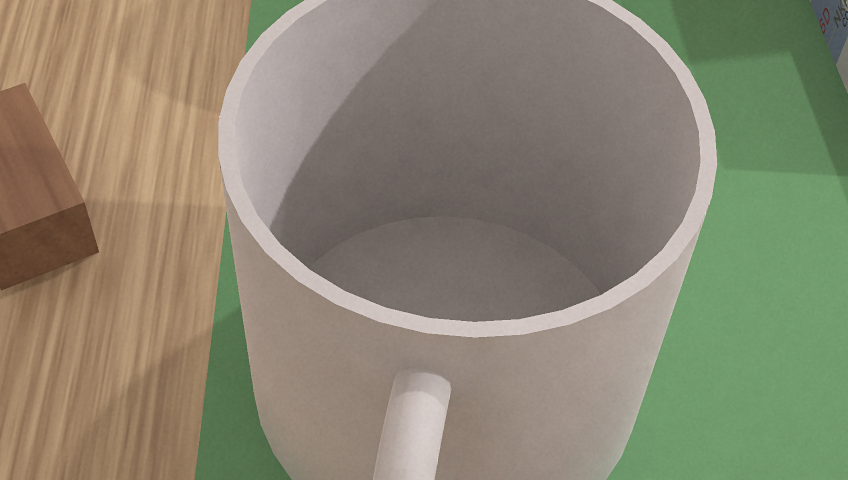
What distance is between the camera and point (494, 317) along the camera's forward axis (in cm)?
30.7

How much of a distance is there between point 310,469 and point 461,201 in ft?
0.28

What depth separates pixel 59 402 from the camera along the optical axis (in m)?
0.29

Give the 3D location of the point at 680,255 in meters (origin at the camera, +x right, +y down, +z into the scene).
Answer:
(0.044, 0.003, 0.219)

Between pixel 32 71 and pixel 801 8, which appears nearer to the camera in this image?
pixel 32 71

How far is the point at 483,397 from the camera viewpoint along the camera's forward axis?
0.732 ft

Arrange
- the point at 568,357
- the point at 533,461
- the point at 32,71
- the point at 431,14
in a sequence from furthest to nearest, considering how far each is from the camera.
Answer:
the point at 32,71, the point at 431,14, the point at 533,461, the point at 568,357

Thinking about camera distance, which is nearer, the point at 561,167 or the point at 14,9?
the point at 561,167

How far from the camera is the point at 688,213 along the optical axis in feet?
0.73

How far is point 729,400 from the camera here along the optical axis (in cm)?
30.0

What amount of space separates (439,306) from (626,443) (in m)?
0.06

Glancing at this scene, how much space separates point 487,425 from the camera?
232 mm

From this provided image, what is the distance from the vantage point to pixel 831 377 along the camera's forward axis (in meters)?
0.30

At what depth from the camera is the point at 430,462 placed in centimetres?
20.7

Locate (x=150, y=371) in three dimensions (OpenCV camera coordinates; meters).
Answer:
(-0.064, 0.031, 0.300)

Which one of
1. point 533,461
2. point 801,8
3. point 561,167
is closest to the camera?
point 533,461

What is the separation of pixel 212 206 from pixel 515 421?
0.422ft

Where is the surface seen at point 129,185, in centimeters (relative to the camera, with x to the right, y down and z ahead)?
(-7.7, -1.4, 33.4)

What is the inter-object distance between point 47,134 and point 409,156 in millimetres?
91

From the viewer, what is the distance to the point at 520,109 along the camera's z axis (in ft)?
0.95

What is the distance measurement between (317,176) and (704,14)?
14.8cm

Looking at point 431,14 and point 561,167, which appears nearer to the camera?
point 431,14

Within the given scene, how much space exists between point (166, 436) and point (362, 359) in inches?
3.49
